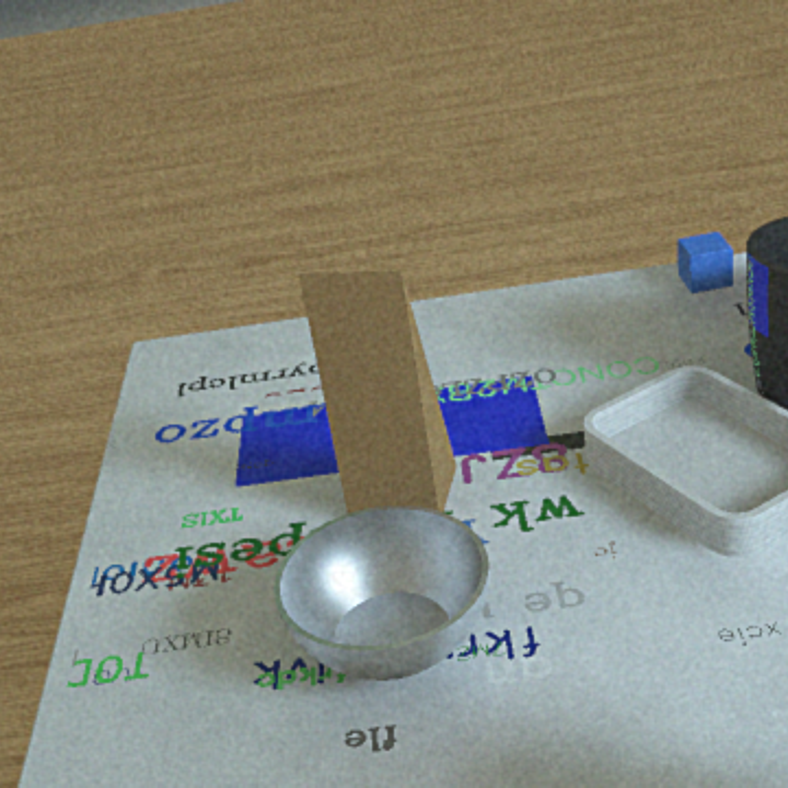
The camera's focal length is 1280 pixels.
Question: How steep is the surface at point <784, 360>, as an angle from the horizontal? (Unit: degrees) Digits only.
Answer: 85

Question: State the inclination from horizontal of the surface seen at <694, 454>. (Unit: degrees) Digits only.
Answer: 0

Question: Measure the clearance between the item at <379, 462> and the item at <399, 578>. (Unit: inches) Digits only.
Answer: 1.5

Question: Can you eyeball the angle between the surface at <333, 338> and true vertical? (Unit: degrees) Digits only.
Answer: 0

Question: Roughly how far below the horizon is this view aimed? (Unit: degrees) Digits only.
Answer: 32

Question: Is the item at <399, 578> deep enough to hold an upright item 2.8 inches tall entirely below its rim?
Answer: No

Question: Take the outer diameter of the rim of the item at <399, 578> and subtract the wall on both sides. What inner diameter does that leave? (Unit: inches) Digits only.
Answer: 3.7

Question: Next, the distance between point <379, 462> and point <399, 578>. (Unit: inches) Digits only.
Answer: 2.6

